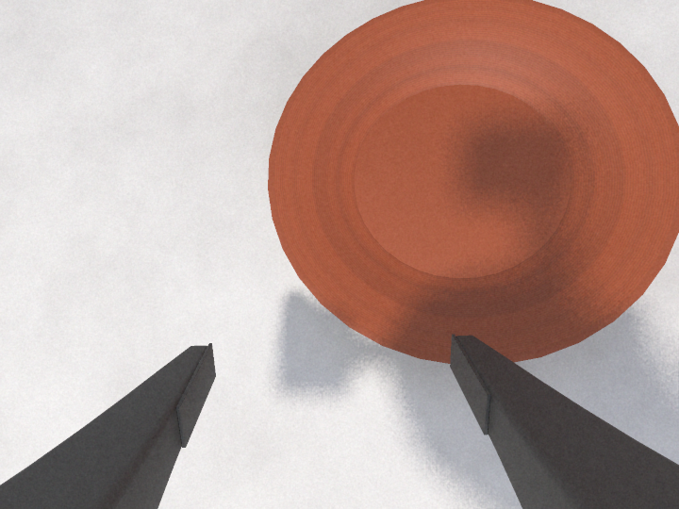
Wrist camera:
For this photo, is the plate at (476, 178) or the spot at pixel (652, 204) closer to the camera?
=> The spot at pixel (652, 204) is nearer the lens.
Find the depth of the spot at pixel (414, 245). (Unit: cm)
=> Approximately 20.1 cm.
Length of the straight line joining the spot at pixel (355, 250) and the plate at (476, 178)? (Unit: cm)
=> It comes to 6.4 cm.
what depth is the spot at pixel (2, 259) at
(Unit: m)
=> Estimated at 0.237 m.
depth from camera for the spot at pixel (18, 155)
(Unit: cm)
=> Approximately 25.3 cm.
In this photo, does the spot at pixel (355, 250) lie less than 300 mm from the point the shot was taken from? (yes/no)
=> yes
